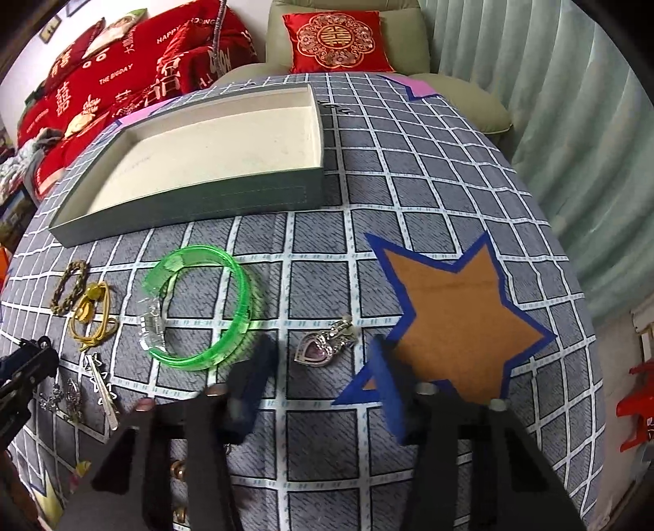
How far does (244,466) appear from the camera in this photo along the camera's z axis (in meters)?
0.095

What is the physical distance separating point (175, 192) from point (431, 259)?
179 mm

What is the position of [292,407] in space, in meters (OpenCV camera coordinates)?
(-0.013, 0.063, 0.111)

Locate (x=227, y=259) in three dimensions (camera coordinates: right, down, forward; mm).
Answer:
(-54, -11, 141)

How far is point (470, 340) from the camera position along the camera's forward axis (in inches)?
4.99

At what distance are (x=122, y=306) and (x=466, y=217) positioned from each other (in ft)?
0.891

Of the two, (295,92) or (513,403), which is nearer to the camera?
(513,403)

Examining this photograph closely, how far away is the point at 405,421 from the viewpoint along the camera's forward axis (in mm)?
65

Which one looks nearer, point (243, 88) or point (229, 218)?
point (229, 218)

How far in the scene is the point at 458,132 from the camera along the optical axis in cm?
25.8

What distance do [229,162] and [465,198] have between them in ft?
0.719

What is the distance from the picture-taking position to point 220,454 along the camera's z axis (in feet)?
0.167

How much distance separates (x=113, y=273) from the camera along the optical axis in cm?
15.1

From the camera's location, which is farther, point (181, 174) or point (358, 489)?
point (181, 174)

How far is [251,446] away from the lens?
10.1cm

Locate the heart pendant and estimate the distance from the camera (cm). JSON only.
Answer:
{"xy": [322, 347], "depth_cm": 12.6}

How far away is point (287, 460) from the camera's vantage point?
0.319 ft

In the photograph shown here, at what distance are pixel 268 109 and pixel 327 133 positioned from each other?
110 millimetres
